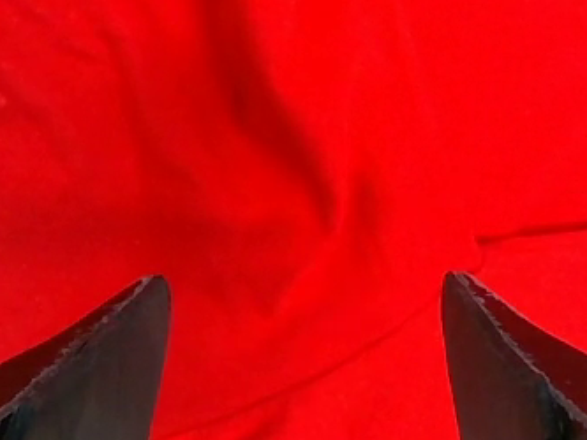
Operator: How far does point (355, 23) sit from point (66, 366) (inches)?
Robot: 6.1 in
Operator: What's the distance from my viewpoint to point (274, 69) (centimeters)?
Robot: 21.0 cm
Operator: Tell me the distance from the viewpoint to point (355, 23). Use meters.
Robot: 0.218 m
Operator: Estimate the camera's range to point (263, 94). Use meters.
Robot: 0.213 m
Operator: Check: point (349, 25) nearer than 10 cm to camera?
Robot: no
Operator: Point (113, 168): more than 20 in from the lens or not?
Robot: no
